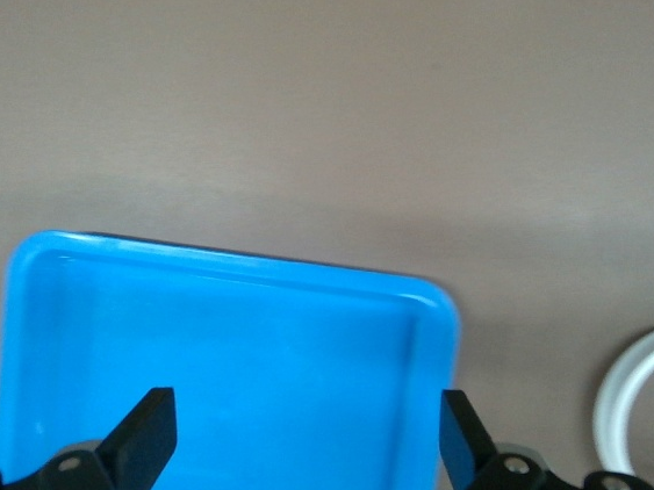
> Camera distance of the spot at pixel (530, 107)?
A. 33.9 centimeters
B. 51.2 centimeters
A. 33.9 centimeters
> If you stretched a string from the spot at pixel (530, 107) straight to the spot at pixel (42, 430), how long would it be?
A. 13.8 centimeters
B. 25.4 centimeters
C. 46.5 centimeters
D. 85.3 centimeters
C. 46.5 centimeters
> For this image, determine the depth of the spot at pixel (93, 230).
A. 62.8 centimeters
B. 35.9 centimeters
B. 35.9 centimeters
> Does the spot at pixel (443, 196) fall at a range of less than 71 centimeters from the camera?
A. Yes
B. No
A. Yes
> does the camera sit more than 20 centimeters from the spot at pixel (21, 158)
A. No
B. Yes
B. Yes
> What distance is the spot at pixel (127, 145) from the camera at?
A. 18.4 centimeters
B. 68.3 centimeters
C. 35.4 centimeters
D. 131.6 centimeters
C. 35.4 centimeters
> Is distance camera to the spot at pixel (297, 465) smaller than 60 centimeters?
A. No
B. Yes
B. Yes
